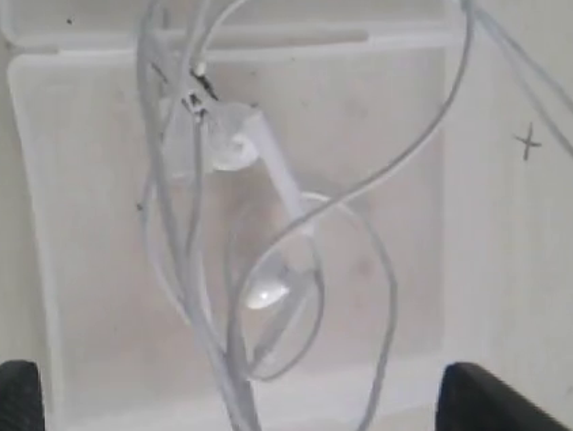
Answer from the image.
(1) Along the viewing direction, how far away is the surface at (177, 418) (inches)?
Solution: 6.7 inches
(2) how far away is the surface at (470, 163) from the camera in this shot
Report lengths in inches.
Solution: 7.4 inches
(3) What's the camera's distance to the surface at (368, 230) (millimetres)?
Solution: 179 millimetres
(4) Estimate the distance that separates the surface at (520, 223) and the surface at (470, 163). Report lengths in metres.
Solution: 0.025 metres
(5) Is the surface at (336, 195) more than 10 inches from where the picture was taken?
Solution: No
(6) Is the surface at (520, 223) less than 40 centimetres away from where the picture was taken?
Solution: Yes
